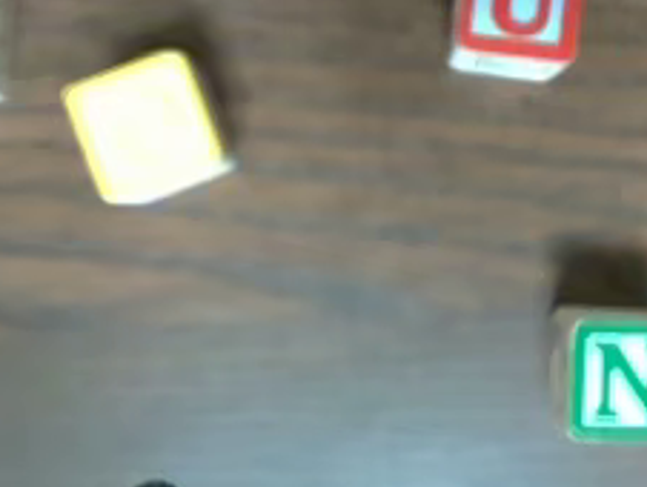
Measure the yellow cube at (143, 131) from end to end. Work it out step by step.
Real span ≈ 3.2 cm
Edges: (83, 154), (209, 107)
Apparent span = √((209 - 83)² + (154 - 107)²) = 134 px
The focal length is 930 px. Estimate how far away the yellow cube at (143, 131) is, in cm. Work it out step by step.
Distance from the camera = focal length · real span / apparent span = 930 · 3.2 / 134 = 22.2 cm
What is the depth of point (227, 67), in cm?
25.8
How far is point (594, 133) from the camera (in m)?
0.266
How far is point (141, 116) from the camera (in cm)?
22.7
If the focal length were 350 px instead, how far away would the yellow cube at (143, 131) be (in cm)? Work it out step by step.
Distance from the camera = focal length · real span / apparent span = 350 · 3.2 / 134 = 8.4 cm
